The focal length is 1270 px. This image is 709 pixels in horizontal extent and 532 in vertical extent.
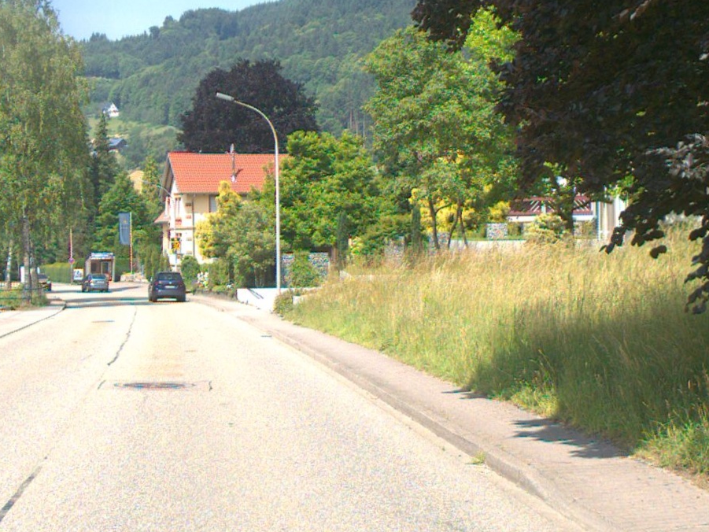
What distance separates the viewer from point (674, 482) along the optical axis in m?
8.88

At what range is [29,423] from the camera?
1264cm

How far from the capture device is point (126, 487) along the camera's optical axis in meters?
8.96

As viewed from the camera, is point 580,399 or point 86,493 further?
point 580,399

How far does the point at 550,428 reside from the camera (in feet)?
37.8

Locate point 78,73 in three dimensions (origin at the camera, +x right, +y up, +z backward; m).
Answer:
(-15.38, 10.24, -69.87)

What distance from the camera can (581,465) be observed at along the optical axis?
9445 mm

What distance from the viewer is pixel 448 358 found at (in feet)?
57.3

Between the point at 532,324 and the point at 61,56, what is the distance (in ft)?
187

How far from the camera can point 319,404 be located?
14.9m

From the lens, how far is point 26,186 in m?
58.5

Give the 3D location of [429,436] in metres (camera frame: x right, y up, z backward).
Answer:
(0.70, -1.53, -12.06)

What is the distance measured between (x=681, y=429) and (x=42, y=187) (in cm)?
5326

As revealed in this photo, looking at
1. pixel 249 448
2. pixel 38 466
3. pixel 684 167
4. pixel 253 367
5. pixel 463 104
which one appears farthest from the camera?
pixel 463 104

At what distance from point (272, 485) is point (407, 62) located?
3164 cm

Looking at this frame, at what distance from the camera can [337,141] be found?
76.7 m

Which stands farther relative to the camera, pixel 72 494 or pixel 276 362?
pixel 276 362

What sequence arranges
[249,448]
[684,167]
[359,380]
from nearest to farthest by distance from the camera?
[684,167] → [249,448] → [359,380]

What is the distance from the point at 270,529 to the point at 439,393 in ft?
25.2

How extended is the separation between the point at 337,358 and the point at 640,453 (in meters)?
11.6

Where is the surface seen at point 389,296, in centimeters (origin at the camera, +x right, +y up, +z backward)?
(71, -60, -2645)

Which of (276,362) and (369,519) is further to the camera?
(276,362)

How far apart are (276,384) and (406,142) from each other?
2340 centimetres
